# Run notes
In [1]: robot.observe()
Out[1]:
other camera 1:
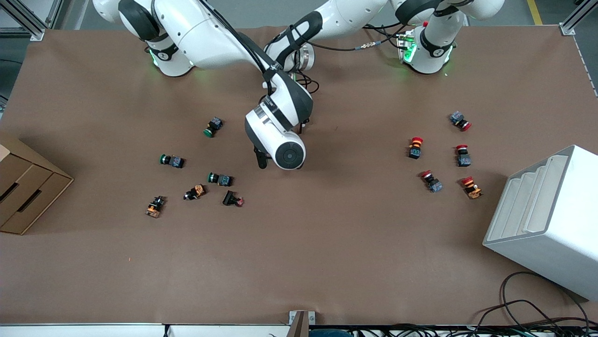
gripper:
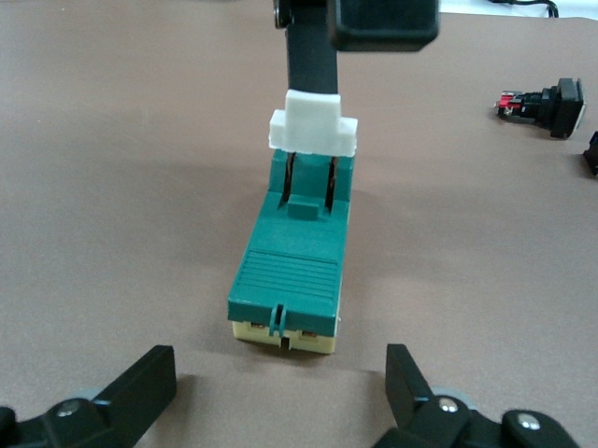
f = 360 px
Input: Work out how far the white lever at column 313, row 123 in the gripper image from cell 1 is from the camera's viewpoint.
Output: 0.168 meters
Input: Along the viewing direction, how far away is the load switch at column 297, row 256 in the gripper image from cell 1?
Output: 0.155 meters
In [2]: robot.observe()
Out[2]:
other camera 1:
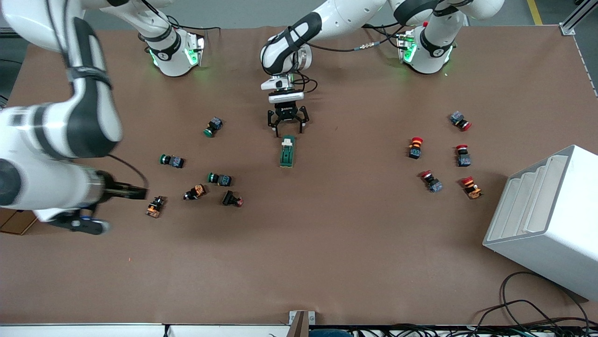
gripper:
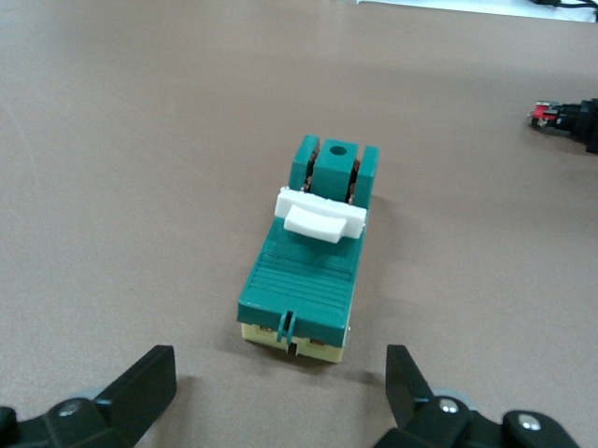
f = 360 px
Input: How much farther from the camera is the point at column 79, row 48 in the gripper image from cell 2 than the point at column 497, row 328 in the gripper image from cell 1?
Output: 0.227 meters
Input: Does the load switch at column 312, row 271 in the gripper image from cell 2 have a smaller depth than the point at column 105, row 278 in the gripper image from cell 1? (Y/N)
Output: Y
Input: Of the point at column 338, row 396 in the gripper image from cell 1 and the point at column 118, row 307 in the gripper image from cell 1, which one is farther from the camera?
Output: the point at column 118, row 307 in the gripper image from cell 1
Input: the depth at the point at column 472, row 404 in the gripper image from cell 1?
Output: 0.140 meters
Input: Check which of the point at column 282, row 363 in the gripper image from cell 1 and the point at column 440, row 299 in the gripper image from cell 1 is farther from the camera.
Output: the point at column 440, row 299 in the gripper image from cell 1
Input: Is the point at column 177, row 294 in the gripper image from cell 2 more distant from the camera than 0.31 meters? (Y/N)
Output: N
